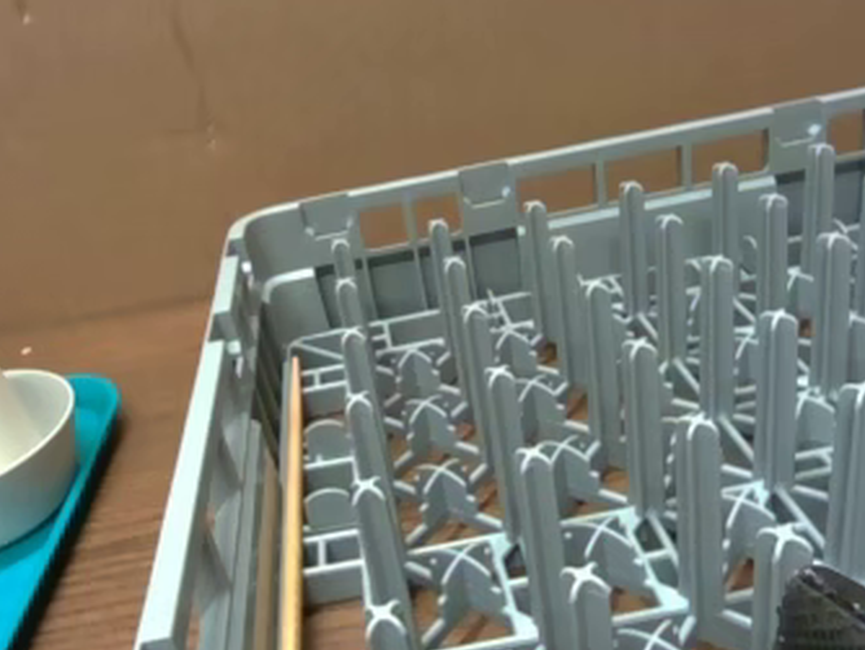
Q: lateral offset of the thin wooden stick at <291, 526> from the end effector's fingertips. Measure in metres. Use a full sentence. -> The lateral move that lines the hand up with the thin wooden stick at <291, 526> is 0.036 m left.
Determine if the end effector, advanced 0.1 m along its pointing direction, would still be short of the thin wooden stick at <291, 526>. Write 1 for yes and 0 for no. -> 1
